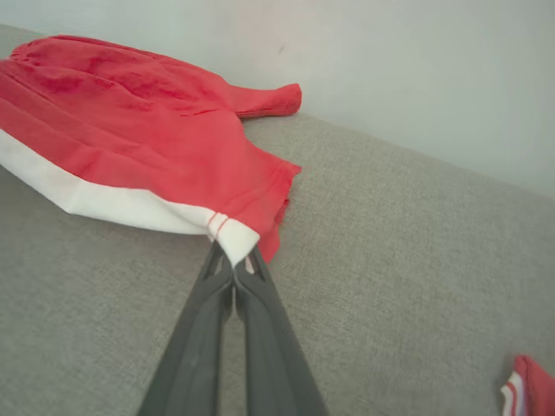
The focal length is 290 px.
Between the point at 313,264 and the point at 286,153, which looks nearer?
the point at 313,264

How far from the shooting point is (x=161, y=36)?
0.48 meters

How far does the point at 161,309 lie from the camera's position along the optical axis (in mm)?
163

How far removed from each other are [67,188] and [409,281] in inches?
9.34

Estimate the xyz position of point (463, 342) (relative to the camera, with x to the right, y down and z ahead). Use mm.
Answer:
(115, 84, 182)

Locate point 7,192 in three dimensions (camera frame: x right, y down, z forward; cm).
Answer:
(-20.9, -1.3, 19.6)

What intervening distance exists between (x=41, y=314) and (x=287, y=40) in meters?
0.44

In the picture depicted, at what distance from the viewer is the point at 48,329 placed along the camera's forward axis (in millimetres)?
147

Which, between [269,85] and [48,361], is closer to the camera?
[48,361]

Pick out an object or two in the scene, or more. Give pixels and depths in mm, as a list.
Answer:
- garment (115, 121): 241 mm
- pale wall (393, 70): 408 mm

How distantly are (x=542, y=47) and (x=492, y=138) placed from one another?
114 mm

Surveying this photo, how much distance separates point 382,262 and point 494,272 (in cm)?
8.7

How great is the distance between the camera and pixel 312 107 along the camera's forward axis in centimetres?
48.1

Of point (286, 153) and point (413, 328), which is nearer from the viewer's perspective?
point (413, 328)

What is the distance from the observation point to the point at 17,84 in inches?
8.13

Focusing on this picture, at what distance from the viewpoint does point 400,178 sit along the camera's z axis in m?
0.28

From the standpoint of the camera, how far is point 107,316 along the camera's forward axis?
15.5 centimetres

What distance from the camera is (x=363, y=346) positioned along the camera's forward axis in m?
0.17
